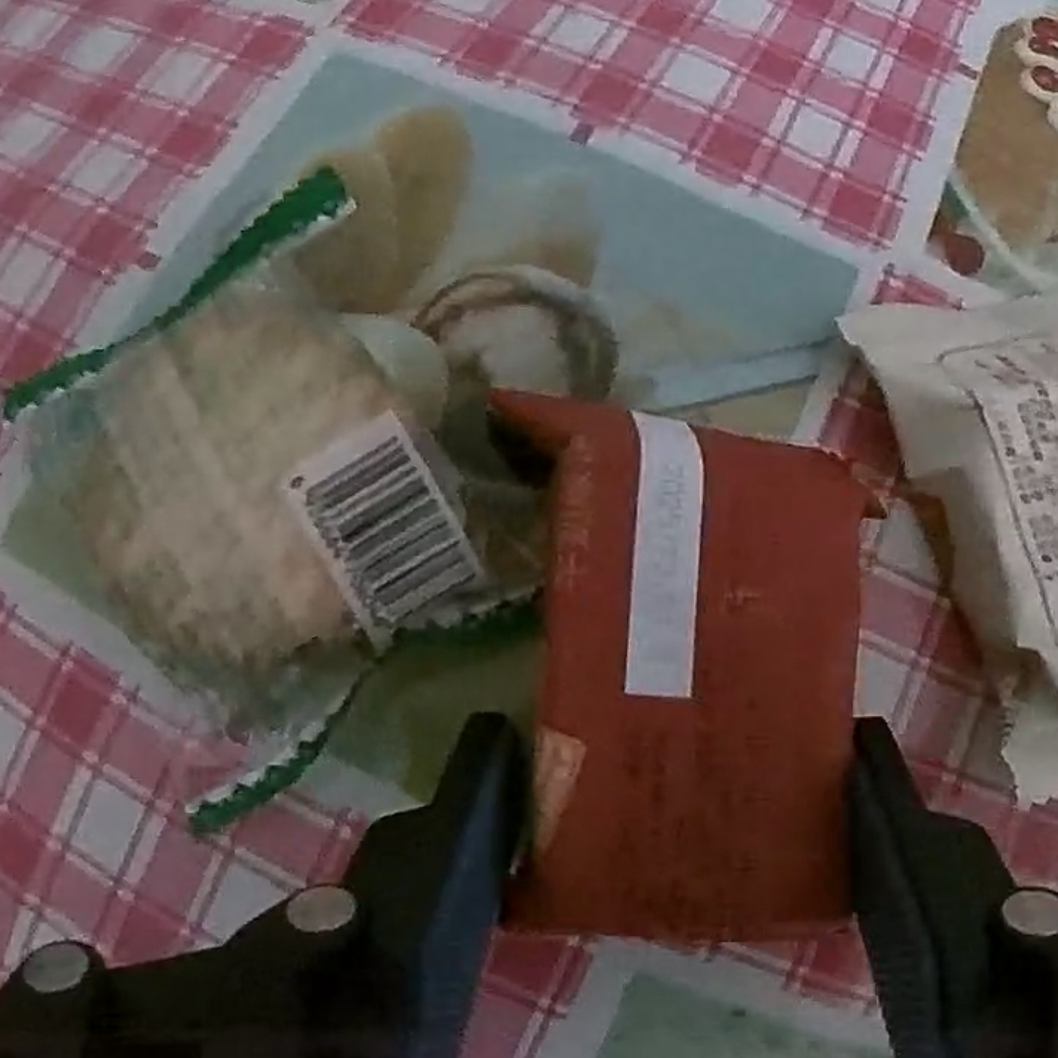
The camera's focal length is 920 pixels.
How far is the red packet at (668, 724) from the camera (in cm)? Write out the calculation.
Actual size: about 6.4 cm
Opposite edges: (657, 937), (684, 424)
Apparent size = sqrt((684 - 657)^2 + (937 - 424)^2) = 514 px
Distance from the camera = focal length * actual size / apparent size = 920 * 6.4 / 514 = 11.5 cm
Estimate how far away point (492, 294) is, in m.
0.152
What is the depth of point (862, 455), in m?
0.153
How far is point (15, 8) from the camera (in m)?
0.157
